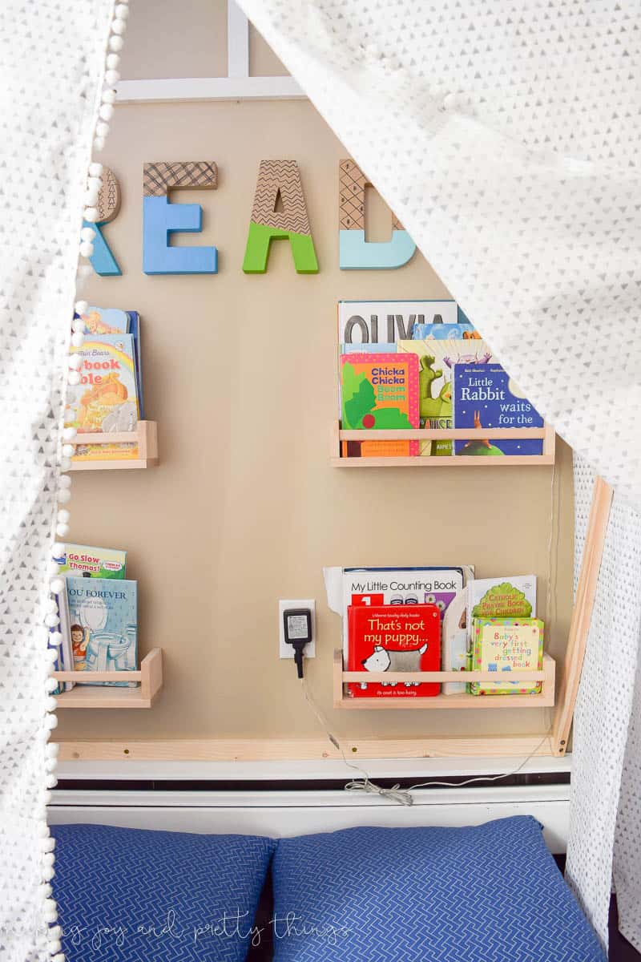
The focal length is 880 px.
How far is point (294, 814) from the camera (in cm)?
162.2
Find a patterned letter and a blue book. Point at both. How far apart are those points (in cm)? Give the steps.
Patterned letter: at (175, 217), depth ≈ 160.2 cm
Blue book: at (102, 626), depth ≈ 162.8 cm
Difference across the image ≈ 75.8 cm
Depth difference = 162.8 - 160.2 = 2.6 cm
Total distance = √(difference across the image² + depth difference²) = √(75.8² + 2.6²) = 75.8 cm
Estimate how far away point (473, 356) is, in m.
1.586
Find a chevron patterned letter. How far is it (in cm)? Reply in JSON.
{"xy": [280, 220], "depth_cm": 160.5}
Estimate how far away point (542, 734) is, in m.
1.706
